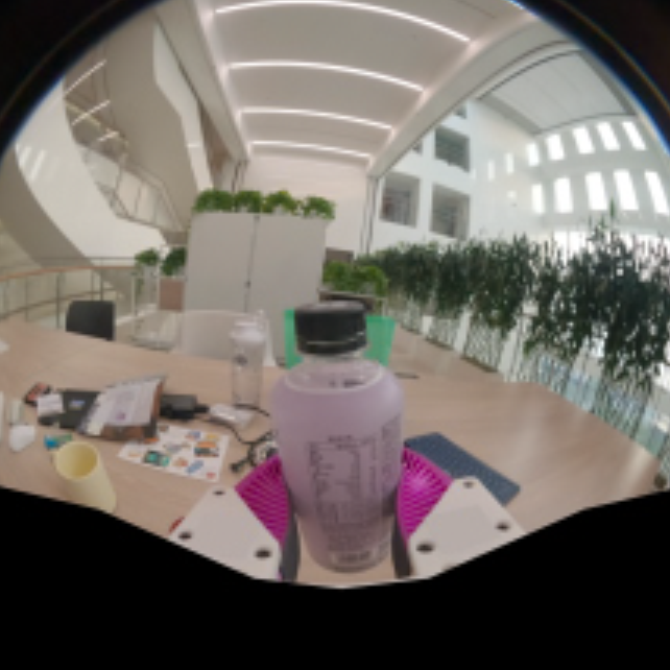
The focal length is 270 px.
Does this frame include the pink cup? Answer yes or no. no
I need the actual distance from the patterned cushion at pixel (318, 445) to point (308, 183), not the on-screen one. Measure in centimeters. This image doesn't seem to have a patterned cushion in it.
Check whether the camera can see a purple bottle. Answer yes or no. yes
